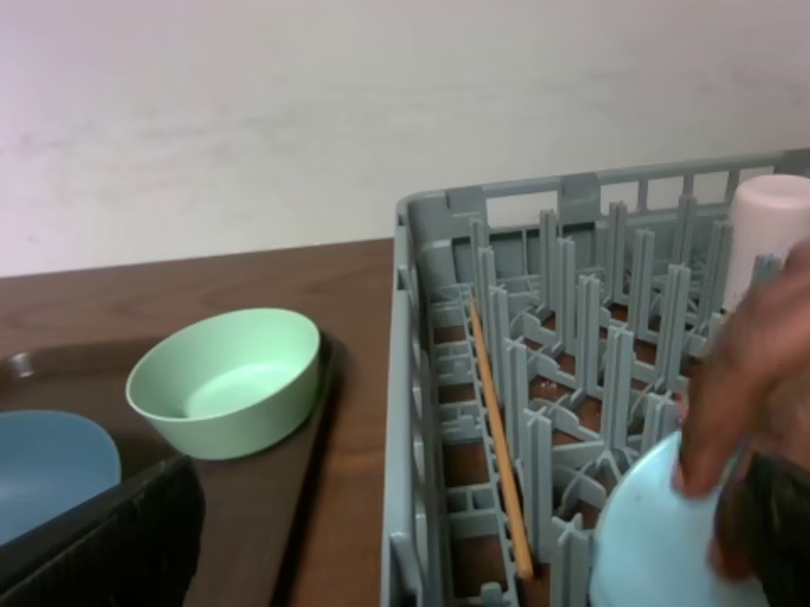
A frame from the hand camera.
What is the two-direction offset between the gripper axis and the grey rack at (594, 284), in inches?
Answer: Right by 3 in and down by 2 in.
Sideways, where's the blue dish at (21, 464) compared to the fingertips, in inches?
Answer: Left by 11 in.
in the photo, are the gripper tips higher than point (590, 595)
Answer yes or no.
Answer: Yes.
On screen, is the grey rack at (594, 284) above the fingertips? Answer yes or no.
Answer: Yes.
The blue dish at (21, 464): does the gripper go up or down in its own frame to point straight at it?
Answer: Down.
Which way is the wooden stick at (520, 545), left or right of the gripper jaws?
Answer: Right.
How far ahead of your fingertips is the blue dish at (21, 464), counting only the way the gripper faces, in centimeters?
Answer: About 19 cm.
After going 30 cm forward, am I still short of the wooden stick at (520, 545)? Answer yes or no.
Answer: No.
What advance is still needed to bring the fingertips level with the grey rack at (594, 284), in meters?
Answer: About 0.22 m.
